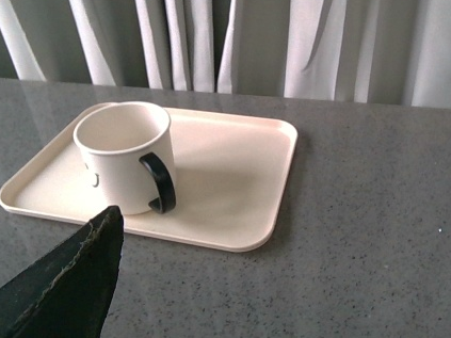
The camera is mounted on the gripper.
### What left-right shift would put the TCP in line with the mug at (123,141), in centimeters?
16.2 cm left

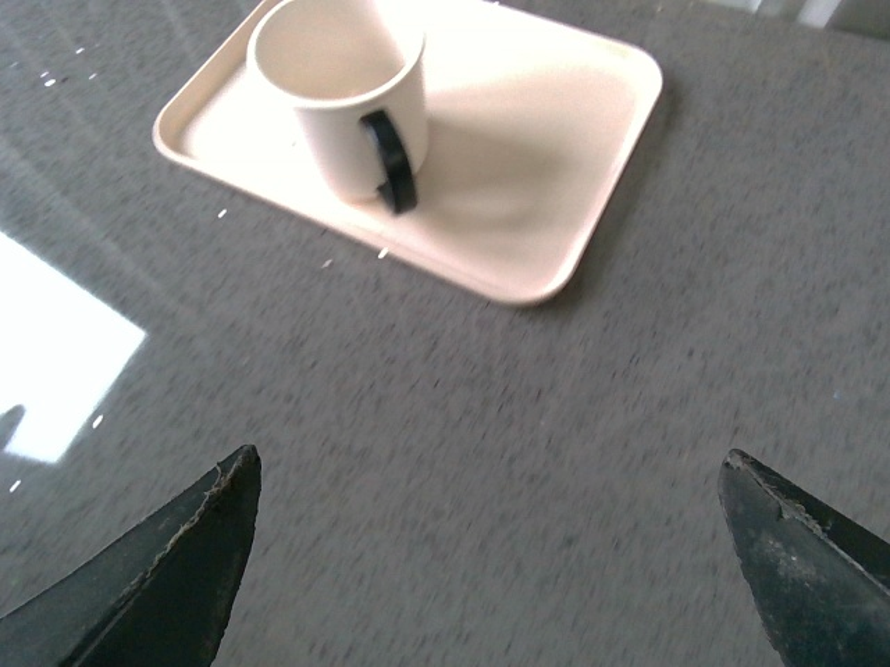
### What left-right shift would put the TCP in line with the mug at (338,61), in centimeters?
7.2 cm left

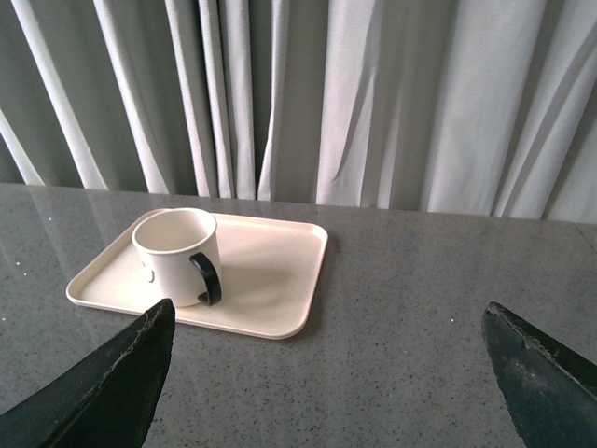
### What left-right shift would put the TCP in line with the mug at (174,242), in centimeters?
16.2 cm left

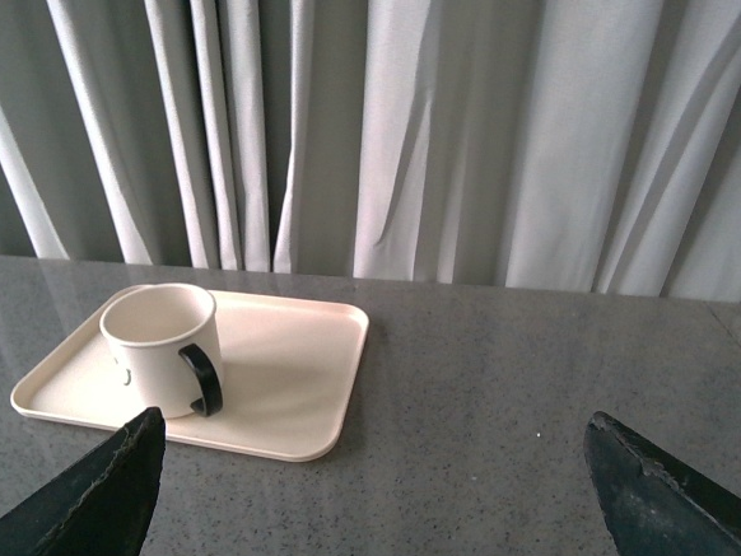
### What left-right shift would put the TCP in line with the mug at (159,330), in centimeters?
16.6 cm left

